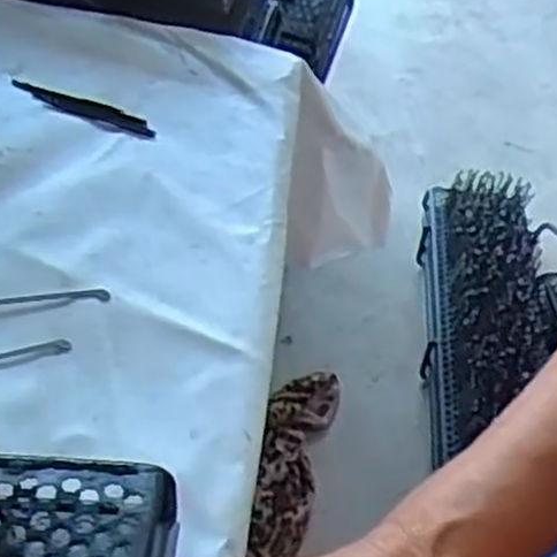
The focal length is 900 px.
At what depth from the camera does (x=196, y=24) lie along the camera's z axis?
2.532ft

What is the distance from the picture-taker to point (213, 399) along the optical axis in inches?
19.93

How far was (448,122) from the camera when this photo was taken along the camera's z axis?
1.60 m

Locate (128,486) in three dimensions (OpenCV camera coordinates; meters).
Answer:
(-0.063, 0.087, 0.373)

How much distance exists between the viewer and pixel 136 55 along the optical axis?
29.31 inches

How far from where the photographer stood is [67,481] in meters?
0.38

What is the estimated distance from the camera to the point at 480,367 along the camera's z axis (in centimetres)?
108.1

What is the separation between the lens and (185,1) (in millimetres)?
784

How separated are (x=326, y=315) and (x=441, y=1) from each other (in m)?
0.96

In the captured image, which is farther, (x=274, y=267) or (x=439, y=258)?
(x=439, y=258)

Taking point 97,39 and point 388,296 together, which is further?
point 388,296

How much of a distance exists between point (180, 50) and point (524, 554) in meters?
0.57

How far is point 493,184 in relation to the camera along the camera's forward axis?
133.5 cm

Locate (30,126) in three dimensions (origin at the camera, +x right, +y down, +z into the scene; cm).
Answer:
(-18.2, -11.1, 67.5)

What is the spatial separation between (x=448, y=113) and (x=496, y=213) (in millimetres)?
369

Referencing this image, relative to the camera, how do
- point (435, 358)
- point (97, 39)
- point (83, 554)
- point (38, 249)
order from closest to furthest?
point (83, 554)
point (38, 249)
point (97, 39)
point (435, 358)

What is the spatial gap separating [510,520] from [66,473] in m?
0.19

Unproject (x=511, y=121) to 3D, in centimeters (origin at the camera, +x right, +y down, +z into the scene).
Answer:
(42.1, -28.3, 164.1)

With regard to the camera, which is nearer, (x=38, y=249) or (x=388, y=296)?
(x=38, y=249)

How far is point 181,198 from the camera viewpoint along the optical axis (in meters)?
0.63

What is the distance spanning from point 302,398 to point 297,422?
0.04 metres

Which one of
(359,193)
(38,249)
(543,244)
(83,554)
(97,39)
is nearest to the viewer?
(83,554)

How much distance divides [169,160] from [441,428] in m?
0.57
